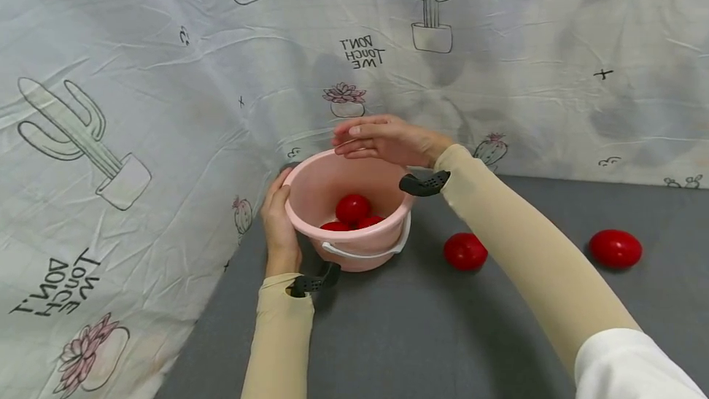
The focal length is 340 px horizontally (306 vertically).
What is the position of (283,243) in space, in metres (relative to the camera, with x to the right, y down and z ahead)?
(-0.091, 0.063, 0.454)

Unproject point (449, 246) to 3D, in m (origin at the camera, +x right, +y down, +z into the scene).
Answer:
(0.152, 0.082, 0.540)

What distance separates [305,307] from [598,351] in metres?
0.312

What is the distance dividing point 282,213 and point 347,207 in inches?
6.65

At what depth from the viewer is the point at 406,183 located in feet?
1.429

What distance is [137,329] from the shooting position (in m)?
0.436

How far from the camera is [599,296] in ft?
0.978

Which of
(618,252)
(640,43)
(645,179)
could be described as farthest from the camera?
(645,179)

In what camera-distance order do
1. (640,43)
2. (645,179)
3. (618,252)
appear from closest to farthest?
(640,43), (618,252), (645,179)

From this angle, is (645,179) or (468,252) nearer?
(468,252)

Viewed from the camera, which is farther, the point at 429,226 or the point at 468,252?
the point at 429,226

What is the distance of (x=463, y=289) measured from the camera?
0.521m

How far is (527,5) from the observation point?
42.0cm

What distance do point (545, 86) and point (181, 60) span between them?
20.24 inches

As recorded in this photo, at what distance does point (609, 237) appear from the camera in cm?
51.5

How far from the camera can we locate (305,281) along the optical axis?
46.2 centimetres

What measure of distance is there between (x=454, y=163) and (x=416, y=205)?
229 millimetres

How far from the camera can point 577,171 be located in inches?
25.48

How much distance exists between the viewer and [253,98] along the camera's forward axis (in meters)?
0.602

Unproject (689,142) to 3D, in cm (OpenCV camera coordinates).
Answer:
(56.1, -10.6, 53.0)

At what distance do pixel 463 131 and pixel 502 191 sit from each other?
28.5cm

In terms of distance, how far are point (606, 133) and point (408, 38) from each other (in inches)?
15.43

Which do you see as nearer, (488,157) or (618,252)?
(618,252)
